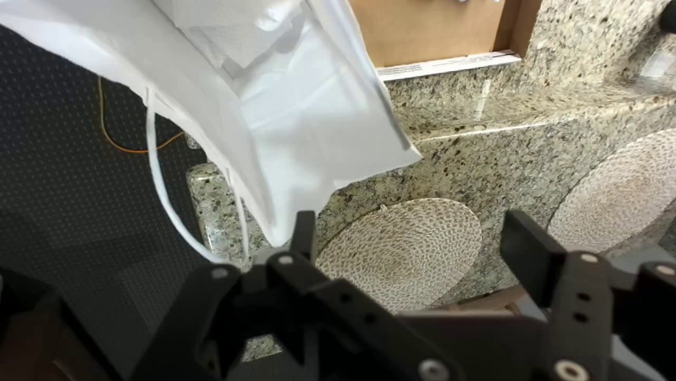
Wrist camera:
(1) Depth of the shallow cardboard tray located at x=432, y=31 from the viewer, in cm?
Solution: Depth: 60.9 centimetres.
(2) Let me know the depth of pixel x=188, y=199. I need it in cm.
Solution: It's roughly 163.0 centimetres from the lens.
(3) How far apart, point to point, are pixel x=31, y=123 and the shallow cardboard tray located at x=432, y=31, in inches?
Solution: Somewhere around 52.4 inches.
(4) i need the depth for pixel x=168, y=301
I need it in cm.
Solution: Pixel x=168, y=301 sits about 197.2 centimetres away.
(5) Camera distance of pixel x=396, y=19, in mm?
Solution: 578 millimetres or so.
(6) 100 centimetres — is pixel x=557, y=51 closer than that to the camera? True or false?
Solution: true
